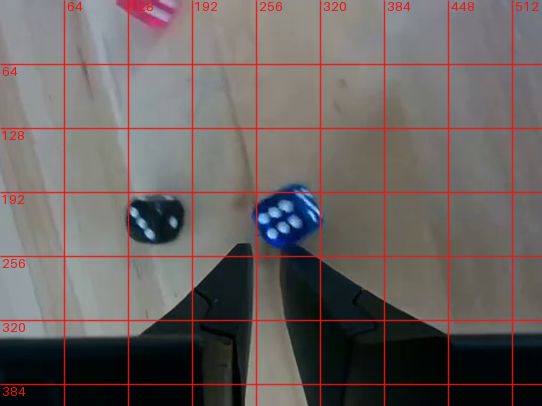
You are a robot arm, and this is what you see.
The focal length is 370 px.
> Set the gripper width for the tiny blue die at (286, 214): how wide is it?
0.7 inches.
